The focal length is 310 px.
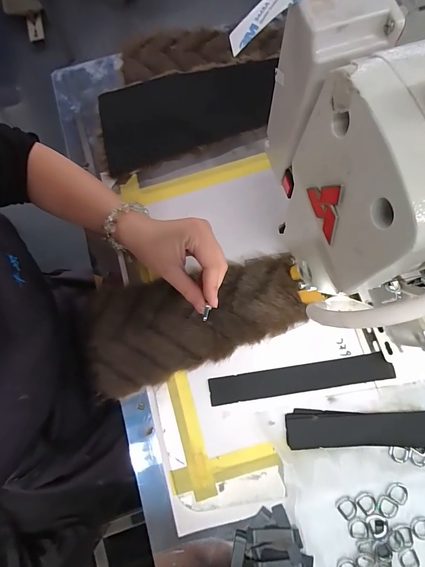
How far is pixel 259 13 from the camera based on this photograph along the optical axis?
0.170m

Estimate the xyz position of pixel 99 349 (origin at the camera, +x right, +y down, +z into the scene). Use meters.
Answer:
(-0.129, 0.075, 0.358)

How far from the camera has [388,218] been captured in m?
0.140

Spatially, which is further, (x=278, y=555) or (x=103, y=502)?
(x=103, y=502)

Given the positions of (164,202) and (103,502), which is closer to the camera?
(164,202)

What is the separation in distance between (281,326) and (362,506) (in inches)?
7.80

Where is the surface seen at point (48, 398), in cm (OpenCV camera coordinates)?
(-17.2, 12.0, 33.0)

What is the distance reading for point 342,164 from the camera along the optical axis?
15.8 centimetres

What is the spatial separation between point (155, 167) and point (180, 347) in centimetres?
23.9

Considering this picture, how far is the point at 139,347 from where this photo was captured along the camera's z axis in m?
0.353

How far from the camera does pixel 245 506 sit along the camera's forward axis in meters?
0.330

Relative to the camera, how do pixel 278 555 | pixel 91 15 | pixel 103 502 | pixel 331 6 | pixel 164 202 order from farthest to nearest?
pixel 91 15, pixel 103 502, pixel 164 202, pixel 278 555, pixel 331 6

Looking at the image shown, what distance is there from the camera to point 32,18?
1506 mm

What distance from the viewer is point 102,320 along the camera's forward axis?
36.2 centimetres

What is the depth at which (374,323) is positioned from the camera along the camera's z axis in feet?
0.454

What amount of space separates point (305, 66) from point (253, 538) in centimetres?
40.3

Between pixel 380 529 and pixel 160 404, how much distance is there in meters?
0.255

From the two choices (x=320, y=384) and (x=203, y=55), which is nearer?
(x=320, y=384)

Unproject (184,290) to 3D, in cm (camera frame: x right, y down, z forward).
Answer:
(-2.7, 0.7, 30.4)

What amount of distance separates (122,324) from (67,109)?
0.324m

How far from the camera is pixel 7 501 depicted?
0.929 meters

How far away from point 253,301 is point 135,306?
13.6 cm

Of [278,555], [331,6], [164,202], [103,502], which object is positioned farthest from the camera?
[103,502]
